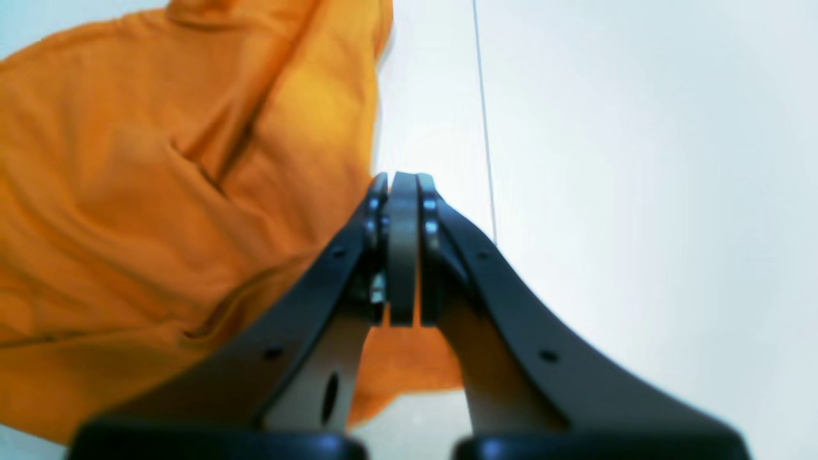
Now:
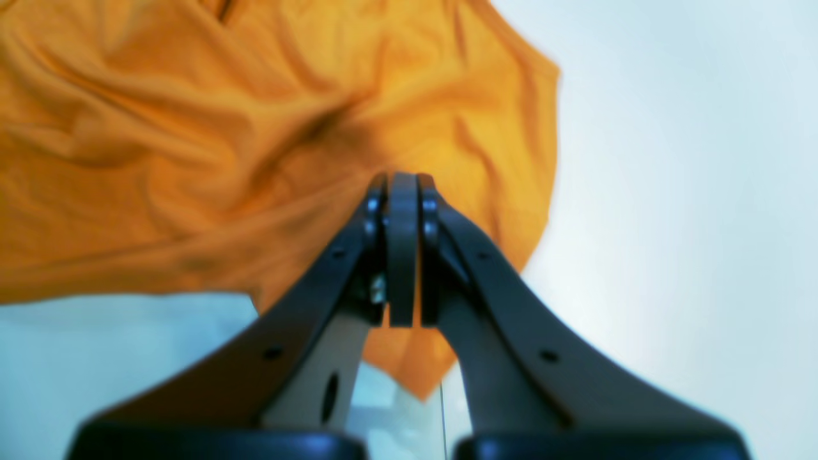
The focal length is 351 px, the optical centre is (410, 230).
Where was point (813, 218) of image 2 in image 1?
out of view
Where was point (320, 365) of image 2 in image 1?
on the gripper
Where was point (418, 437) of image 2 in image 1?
out of view
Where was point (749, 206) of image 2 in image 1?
[810, 251]
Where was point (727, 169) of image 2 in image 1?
[789, 216]
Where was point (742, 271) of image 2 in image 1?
[807, 316]
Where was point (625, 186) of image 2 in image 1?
[695, 231]
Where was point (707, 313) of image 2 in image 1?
[778, 359]
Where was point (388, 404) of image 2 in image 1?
out of view
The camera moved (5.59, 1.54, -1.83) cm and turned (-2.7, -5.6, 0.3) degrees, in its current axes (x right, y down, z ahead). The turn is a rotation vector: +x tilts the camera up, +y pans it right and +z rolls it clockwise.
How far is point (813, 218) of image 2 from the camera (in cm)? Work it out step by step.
Match in image 1: out of view, so can't triangulate
Depth by eye ≈ 17.9 cm
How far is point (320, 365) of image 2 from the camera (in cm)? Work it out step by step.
Match in image 1: it moves with the camera, so can't triangulate
Depth by eye ≈ 6.3 cm
